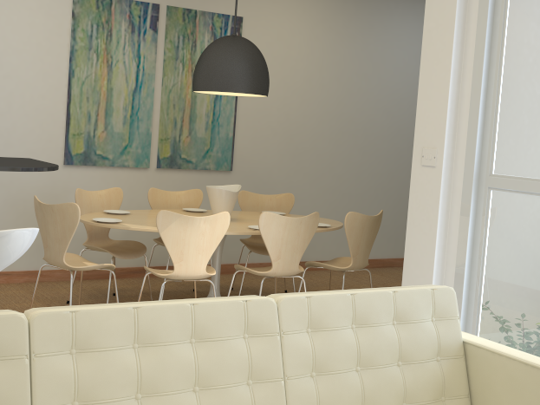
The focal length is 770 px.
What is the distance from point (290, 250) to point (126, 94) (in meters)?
2.43

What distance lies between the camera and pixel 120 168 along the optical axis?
689 centimetres

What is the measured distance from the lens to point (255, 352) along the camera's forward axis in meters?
2.32

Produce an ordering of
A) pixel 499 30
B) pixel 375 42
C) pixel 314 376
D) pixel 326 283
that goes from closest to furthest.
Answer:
1. pixel 314 376
2. pixel 499 30
3. pixel 326 283
4. pixel 375 42

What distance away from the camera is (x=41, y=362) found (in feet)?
6.40

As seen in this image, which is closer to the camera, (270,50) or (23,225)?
(23,225)

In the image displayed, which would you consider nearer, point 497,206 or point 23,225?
point 497,206

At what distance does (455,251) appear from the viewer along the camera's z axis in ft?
15.6

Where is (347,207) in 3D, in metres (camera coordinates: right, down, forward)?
(0.83, 0.05, 8.45)

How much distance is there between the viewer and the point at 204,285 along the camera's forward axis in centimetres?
702

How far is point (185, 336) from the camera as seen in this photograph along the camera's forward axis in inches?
86.9

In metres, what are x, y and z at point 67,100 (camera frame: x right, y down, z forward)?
(-1.76, -0.89, 6.51)

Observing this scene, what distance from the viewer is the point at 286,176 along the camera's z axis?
7.95 meters

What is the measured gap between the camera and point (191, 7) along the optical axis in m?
7.11

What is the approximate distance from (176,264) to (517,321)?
2053mm

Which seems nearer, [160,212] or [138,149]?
[160,212]

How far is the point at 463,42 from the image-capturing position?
4.71m

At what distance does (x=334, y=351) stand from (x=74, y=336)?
86 cm

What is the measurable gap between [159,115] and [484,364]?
15.9 feet

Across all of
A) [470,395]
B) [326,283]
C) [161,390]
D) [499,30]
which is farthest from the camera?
[326,283]

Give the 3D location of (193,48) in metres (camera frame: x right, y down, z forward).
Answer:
(-0.72, -1.45, 7.14)

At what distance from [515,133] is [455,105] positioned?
0.41 metres

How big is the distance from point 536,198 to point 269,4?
402 centimetres
